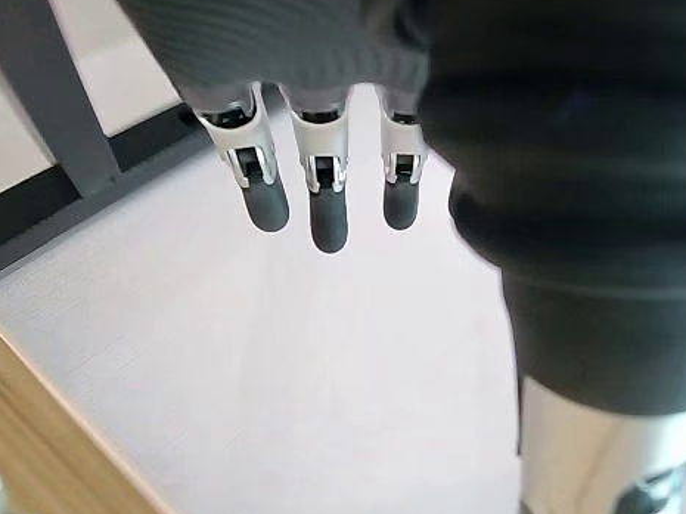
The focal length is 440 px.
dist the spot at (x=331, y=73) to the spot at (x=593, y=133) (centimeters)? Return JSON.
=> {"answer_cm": 3.5}
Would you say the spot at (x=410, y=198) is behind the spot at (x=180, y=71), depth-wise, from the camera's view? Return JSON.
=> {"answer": true}
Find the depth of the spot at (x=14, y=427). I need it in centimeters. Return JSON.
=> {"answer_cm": 14.8}
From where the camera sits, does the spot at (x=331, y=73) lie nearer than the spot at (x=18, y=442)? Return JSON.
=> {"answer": true}
